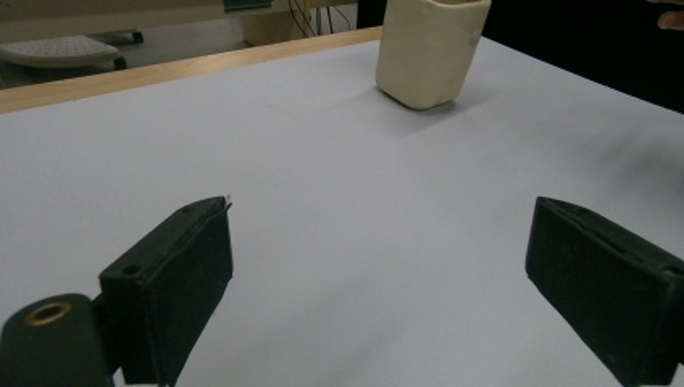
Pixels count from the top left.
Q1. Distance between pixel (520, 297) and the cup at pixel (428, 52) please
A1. Around 23.1 centimetres

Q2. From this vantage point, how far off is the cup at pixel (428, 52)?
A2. Around 33.2 centimetres

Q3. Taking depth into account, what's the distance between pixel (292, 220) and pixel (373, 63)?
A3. Around 30.3 centimetres

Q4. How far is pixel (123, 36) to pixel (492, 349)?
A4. Around 233.7 centimetres

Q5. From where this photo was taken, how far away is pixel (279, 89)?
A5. Around 38.7 centimetres

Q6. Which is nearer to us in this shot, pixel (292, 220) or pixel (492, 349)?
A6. Pixel (492, 349)

